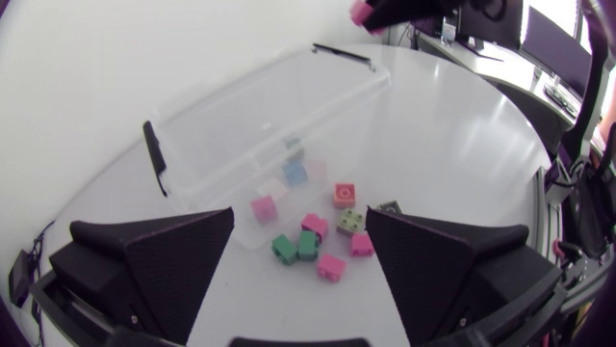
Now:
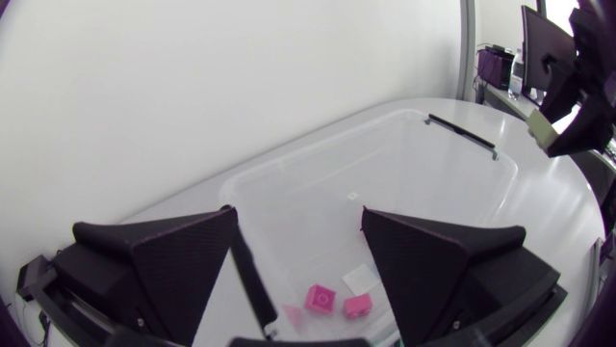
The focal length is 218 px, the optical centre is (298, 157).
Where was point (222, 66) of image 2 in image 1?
[153, 34]
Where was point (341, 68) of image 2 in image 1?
[261, 23]
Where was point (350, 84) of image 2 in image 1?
[271, 36]
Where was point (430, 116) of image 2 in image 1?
[315, 45]
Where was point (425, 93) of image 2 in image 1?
[353, 40]
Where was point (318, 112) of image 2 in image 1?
[241, 63]
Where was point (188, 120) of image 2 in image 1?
[127, 85]
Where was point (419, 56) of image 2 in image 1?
[344, 7]
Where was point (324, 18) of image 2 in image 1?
out of view
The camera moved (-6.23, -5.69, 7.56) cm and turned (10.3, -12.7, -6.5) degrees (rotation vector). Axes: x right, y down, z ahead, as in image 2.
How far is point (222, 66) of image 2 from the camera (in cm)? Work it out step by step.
Match in image 1: (153, 34)
Lens distortion: too large to triangulate
Depth ≈ 43.4 cm
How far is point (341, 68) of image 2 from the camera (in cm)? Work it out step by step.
Match in image 1: (261, 23)
Lens distortion: too large to triangulate
Depth ≈ 61.1 cm
